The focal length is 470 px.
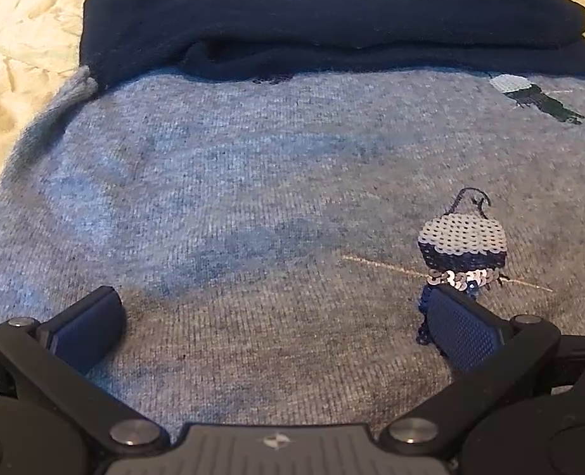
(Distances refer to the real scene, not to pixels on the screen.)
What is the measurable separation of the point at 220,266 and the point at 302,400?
0.179 ft

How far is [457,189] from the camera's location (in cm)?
19.1

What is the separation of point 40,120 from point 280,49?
0.138 m

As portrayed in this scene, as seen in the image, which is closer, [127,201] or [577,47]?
[127,201]

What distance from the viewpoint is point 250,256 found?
16.1 centimetres

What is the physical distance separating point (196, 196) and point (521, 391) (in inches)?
5.42

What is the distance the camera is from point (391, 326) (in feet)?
0.473

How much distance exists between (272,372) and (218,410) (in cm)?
1.9

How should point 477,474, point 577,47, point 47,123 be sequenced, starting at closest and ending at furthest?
point 477,474 → point 47,123 → point 577,47

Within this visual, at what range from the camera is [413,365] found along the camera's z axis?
0.439 feet

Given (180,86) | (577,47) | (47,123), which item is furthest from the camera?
(577,47)

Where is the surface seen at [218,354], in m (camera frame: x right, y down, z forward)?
(-0.021, 0.034, 0.134)

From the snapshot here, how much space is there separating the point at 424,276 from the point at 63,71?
245mm

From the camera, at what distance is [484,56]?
11.13 inches

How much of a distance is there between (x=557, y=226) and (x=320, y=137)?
0.367 ft

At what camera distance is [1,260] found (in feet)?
0.488

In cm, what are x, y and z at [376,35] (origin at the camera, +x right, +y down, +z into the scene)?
(5.3, -12.4, 27.3)

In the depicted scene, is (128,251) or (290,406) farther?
(128,251)

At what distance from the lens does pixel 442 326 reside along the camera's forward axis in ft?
0.420

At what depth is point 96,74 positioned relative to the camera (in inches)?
9.19

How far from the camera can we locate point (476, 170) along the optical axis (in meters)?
0.199

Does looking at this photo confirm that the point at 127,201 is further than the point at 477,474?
Yes

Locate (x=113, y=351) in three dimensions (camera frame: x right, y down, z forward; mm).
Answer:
(-53, 35, 132)
